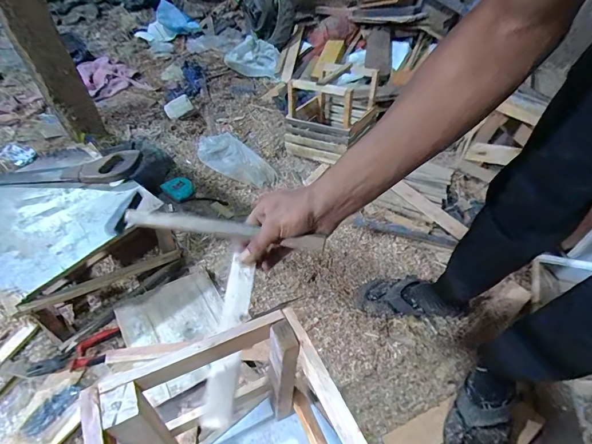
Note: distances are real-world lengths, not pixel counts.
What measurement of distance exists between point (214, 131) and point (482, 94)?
105.0cm

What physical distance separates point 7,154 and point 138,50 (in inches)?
29.27

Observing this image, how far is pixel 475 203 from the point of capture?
1.11 metres

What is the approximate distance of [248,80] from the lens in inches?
60.01

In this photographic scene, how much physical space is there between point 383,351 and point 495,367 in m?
0.25

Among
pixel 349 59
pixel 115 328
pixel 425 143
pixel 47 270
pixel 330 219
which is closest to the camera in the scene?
pixel 425 143

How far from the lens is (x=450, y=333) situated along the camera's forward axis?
0.82 m

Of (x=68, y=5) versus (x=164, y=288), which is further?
(x=68, y=5)

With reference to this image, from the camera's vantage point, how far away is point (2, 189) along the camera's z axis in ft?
2.37

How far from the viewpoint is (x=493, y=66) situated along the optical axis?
32.5 cm

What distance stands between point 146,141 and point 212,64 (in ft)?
2.06

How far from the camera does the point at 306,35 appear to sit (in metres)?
1.66

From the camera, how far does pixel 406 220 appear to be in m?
1.02

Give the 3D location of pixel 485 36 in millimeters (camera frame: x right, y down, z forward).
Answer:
(173, -170, 319)

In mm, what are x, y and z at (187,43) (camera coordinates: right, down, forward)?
(-501, -826, 1612)

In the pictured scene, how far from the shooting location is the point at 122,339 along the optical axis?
0.75 meters

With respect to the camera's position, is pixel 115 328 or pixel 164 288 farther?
pixel 164 288

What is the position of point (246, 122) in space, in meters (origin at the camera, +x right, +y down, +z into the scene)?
(-0.187, -0.377, 1.319)

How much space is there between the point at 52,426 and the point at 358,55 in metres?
1.61

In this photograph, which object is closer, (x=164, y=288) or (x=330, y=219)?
(x=330, y=219)

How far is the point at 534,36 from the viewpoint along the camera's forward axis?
0.31 m

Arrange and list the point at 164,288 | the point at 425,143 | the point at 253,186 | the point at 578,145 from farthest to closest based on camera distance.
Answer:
the point at 253,186
the point at 164,288
the point at 578,145
the point at 425,143

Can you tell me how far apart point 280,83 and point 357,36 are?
0.44 metres
